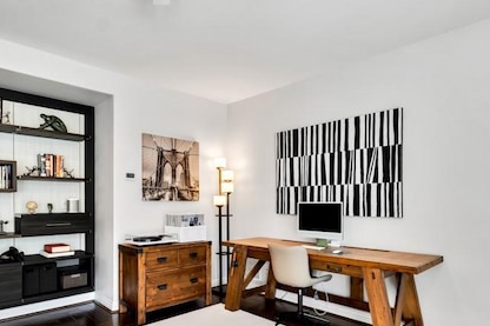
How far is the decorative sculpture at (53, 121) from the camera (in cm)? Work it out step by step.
Opposite edges: (39, 124), (67, 130)
Real size ≈ 31.8 cm
Size in the image = √((67 - 39)² + (130 - 124)²) = 29 px
Focal length ≈ 330 px
Distance = focal length · real size / size in the image = 330 · 31.8 / 29 = 361.9 cm
